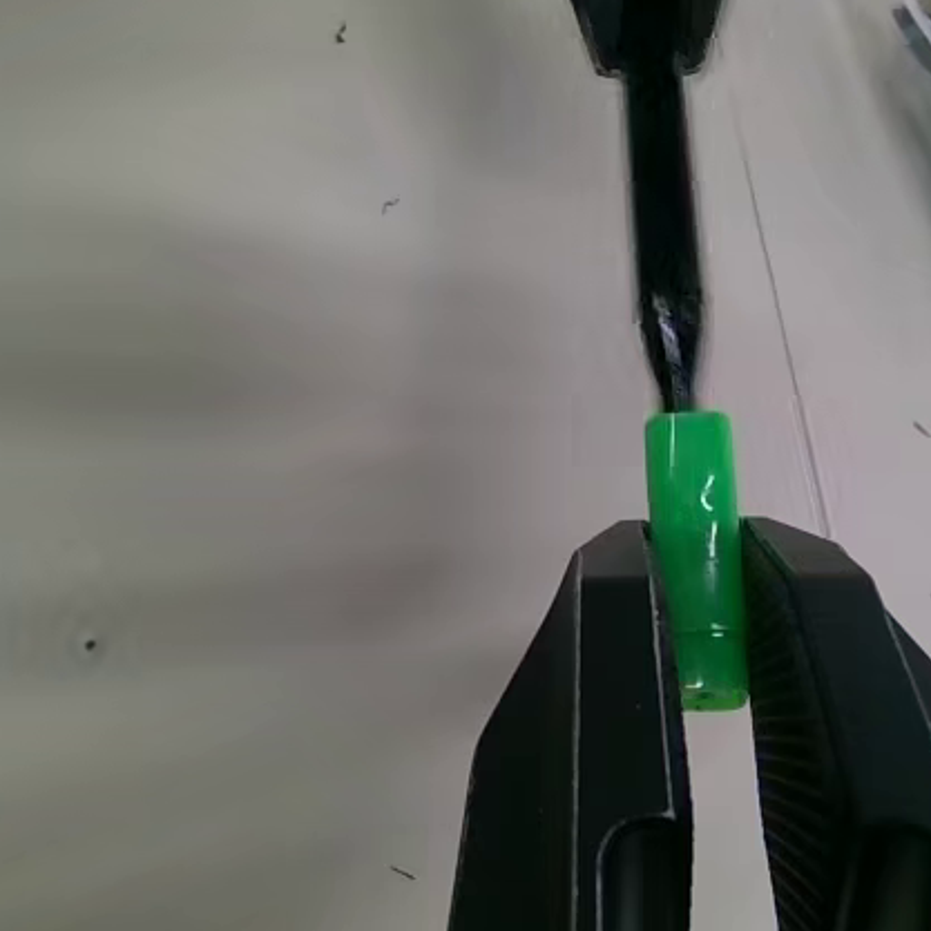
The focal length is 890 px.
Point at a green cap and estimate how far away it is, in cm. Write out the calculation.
Location: (699, 552)
Edges: (686, 411), (709, 712)
Apparent size = sqrt((709 - 686)^2 + (712 - 411)^2) = 302 px
True size ≈ 3.3 cm
Depth = focal length * true size / apparent size = 890 * 3.3 / 302 = 9.7 cm
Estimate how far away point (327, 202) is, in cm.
19.0
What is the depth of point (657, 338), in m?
0.118
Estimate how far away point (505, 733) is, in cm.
6.7
